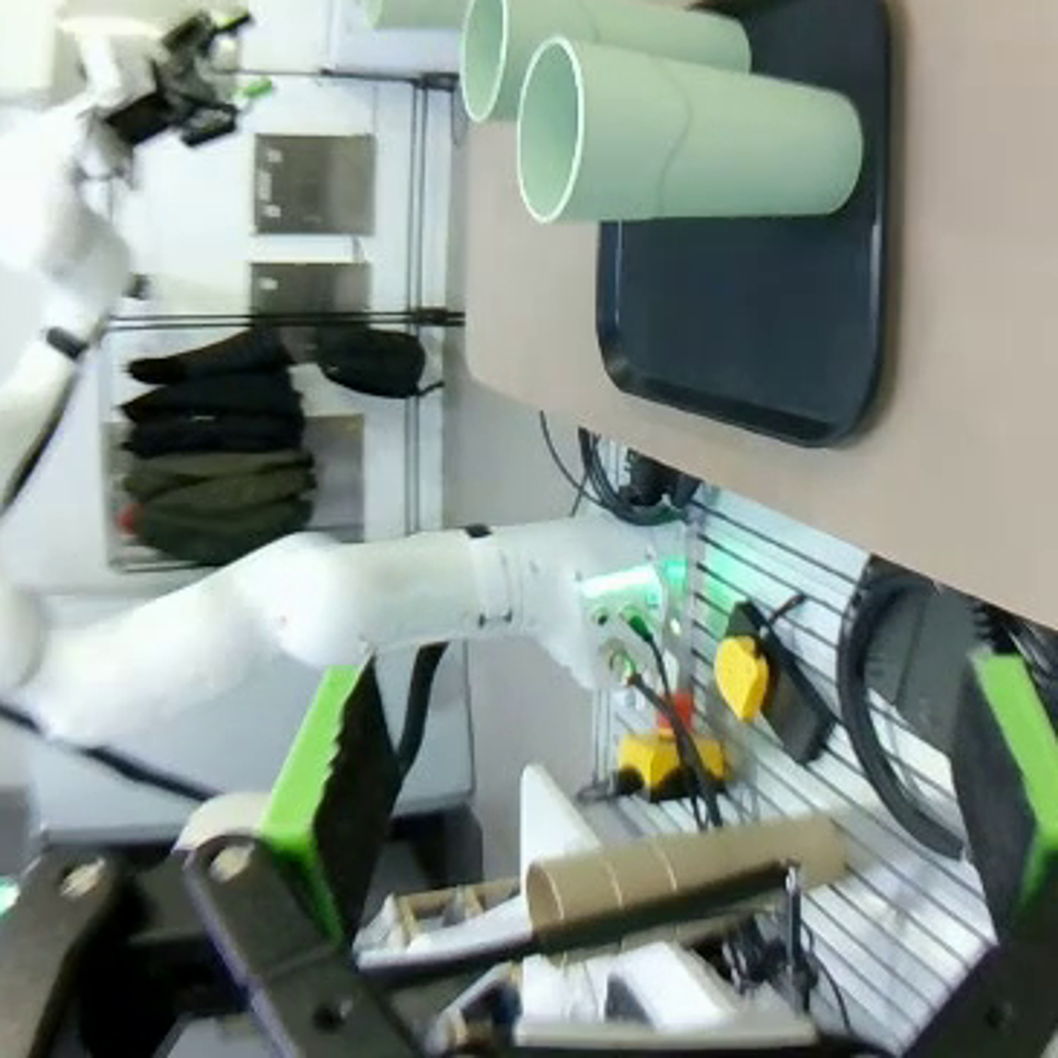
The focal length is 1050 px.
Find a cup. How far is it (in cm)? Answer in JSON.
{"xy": [631, 134], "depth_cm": 44.9}
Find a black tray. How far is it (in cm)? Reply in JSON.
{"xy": [747, 322], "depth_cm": 62.4}
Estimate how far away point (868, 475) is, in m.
0.520
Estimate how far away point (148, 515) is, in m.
3.805
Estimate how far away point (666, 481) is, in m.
1.001
